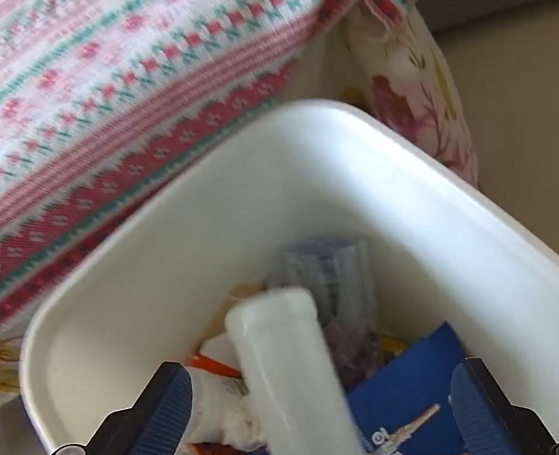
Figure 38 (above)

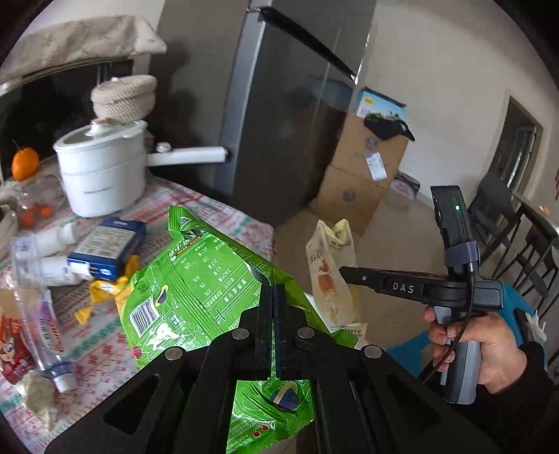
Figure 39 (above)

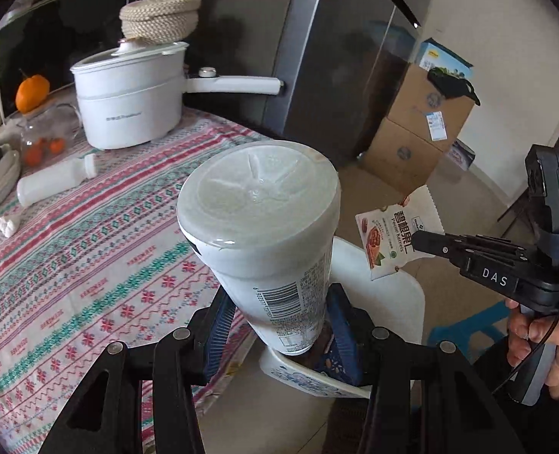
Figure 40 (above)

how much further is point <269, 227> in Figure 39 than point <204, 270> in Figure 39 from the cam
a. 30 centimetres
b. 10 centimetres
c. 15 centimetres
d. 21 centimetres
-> a. 30 centimetres
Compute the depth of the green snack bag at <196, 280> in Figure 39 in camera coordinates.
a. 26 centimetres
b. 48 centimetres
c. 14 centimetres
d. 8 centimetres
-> c. 14 centimetres
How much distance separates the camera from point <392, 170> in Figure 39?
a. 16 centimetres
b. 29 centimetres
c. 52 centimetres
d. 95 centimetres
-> d. 95 centimetres
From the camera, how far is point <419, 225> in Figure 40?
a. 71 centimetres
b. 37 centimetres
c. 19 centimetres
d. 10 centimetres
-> c. 19 centimetres
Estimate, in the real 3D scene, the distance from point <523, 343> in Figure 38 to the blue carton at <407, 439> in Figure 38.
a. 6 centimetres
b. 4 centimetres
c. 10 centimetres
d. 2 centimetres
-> c. 10 centimetres
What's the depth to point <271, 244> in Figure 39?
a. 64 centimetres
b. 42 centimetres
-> b. 42 centimetres
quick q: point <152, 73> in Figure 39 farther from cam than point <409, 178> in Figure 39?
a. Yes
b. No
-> b. No
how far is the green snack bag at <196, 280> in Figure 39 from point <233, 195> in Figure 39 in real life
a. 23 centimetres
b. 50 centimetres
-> b. 50 centimetres
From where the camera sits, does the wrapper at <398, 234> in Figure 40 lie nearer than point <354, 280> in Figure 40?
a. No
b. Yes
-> b. Yes
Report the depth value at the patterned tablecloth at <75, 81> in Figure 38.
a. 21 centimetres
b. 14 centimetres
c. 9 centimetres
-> a. 21 centimetres
